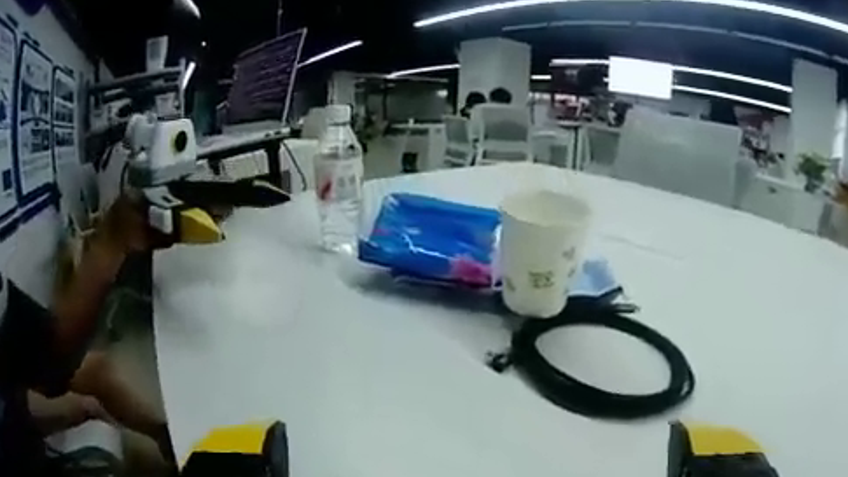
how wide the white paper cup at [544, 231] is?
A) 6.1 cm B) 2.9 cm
A)
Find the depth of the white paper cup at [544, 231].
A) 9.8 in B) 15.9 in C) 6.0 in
A)
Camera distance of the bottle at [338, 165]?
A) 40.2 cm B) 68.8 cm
A)
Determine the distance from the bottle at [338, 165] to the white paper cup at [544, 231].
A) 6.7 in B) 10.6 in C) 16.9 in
B)
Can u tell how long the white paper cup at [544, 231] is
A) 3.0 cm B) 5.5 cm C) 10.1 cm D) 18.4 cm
C)
